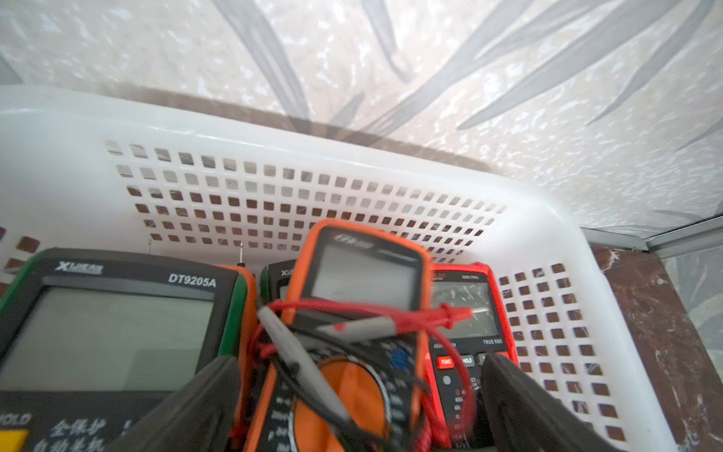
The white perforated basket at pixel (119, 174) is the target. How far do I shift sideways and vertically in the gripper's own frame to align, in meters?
Shift 0.129 m to the left and 0.049 m up.
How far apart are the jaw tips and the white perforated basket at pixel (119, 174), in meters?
Looks like 0.154 m.
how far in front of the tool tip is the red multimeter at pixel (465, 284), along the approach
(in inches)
About 3.7 in along the axis.
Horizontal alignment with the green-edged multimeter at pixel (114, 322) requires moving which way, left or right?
Left, I think.
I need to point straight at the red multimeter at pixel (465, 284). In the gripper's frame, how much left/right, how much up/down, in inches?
The alignment correction needed for the red multimeter at pixel (465, 284) in the gripper's own frame is 3.2 in to the right and 1.5 in down.
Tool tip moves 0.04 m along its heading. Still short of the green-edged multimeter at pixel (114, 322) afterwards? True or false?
False.
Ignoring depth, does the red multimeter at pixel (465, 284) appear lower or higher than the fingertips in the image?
The red multimeter at pixel (465, 284) is higher in the image.
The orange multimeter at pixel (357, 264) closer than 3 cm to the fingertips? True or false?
False.
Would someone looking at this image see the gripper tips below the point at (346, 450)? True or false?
False.
